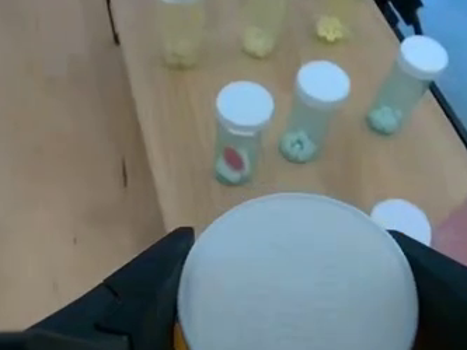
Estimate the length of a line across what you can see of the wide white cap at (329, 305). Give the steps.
Actual size ≈ 4.4 cm
Edge pixels: (178, 305), (417, 305)
Apparent size = 417 - 178 = 239 px
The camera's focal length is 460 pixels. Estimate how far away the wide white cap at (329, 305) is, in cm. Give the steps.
Distance from the camera = focal length * actual size / apparent size = 460 * 4.4 / 239 = 8.5 cm
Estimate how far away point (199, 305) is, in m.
0.09
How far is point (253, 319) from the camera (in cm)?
8.3
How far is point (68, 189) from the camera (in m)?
0.29
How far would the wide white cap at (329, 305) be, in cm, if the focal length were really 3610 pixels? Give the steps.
Distance from the camera = focal length * actual size / apparent size = 3610 * 4.4 / 239 = 66.5 cm
